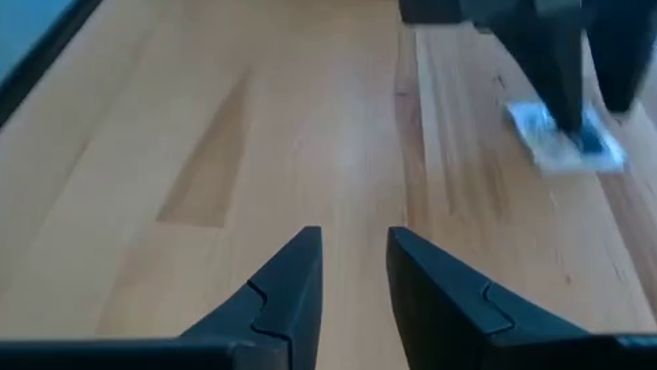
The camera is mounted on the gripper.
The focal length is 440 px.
- farther of point (341, 307) and point (526, 207): point (526, 207)
- lens-to-point (27, 181) distance (centimetres): 21.0
- depth of point (112, 296) (centimetres): 17.7
